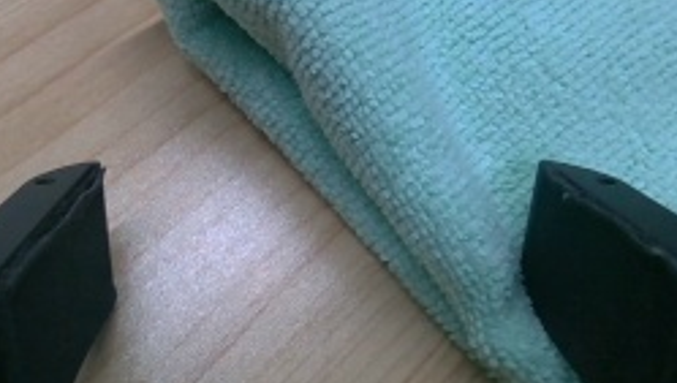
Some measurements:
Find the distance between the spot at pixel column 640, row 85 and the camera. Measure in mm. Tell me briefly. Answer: It's roughly 109 millimeters from the lens.
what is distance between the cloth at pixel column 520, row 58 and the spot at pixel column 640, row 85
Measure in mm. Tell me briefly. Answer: About 22 millimeters, straight-line.
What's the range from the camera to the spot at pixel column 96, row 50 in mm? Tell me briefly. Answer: Roughly 121 millimeters.
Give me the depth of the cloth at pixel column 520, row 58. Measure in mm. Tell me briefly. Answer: The camera is 105 millimeters from the cloth at pixel column 520, row 58.
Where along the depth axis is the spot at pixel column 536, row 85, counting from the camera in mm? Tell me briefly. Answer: It's about 105 millimeters away.
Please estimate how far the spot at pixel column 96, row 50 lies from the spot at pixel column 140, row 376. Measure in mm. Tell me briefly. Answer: 69 millimeters or so.
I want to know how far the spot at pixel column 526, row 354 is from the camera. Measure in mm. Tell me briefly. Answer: It's about 91 millimeters away.
